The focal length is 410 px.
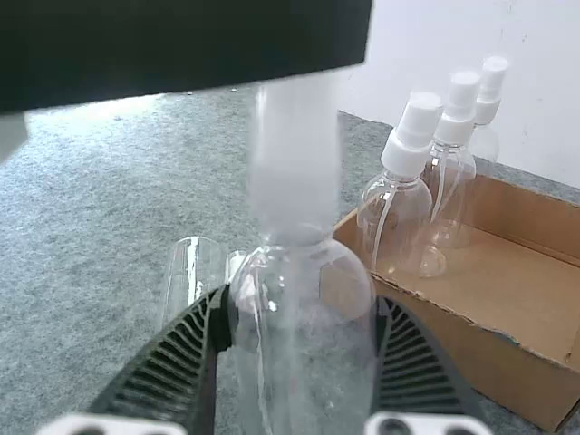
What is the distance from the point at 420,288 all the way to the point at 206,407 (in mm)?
285

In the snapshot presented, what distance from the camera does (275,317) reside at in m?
0.111

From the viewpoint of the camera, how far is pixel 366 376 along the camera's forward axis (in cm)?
12.1

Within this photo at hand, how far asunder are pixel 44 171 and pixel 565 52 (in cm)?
57.9

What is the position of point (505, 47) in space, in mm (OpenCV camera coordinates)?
(239, -197, 473)

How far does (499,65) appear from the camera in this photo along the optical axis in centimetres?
48.4

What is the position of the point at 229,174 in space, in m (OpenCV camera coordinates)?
(-0.076, -0.048, 0.450)

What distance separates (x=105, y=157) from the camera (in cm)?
47.4

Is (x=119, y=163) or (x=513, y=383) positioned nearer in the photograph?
(x=513, y=383)

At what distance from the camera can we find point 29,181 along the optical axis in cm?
43.3

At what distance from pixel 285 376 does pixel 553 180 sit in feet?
1.687

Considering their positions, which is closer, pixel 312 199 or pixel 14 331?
pixel 312 199

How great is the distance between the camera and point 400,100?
0.578 metres

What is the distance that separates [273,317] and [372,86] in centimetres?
54.5

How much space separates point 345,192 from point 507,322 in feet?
0.678

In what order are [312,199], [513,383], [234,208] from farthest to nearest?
[234,208], [513,383], [312,199]

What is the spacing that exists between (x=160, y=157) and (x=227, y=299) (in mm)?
392

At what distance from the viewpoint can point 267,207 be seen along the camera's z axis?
0.106 m

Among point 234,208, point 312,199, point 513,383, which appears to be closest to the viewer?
point 312,199

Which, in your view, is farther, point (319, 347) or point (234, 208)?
point (234, 208)

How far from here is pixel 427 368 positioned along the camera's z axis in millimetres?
91

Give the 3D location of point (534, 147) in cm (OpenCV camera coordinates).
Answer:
(29.0, -8.8, 50.5)

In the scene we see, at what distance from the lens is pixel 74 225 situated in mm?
372
